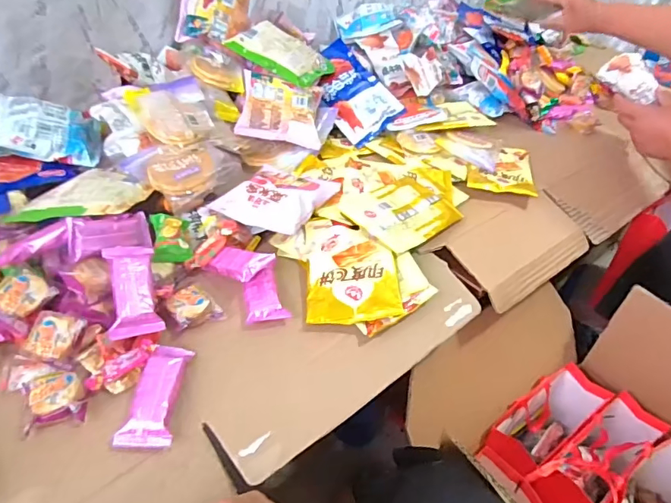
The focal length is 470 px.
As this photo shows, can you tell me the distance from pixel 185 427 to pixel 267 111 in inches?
17.00

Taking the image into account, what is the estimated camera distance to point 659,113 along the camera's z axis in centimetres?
72.4

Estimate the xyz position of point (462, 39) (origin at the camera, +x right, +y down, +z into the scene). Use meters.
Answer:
(0.279, -0.466, 1.018)

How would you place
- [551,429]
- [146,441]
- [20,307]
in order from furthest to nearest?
[551,429] > [20,307] > [146,441]

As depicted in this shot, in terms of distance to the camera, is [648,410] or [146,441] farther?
[648,410]

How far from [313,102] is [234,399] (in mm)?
440

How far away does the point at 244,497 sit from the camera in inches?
14.92

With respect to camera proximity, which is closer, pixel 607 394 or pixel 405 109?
pixel 607 394

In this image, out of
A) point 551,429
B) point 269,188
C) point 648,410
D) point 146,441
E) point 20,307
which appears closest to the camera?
point 146,441

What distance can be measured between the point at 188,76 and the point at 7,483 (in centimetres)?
55.3

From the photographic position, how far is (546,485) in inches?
23.01

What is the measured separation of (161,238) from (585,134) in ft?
2.40

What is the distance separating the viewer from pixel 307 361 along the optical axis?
19.21 inches

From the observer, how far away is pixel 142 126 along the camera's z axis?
61.4 centimetres

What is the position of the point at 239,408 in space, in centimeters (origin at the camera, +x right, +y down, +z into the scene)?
(-8.9, 14.7, 45.1)

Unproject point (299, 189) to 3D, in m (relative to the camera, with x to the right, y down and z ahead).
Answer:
(-0.044, -0.078, 0.591)

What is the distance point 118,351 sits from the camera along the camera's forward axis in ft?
1.55

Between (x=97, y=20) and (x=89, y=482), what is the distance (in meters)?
0.61

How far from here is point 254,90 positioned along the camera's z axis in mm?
684

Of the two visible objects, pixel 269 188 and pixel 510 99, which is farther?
pixel 510 99

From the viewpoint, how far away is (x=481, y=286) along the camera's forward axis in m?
0.59

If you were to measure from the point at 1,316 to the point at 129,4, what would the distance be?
0.48 m

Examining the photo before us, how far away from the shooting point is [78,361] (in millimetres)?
448
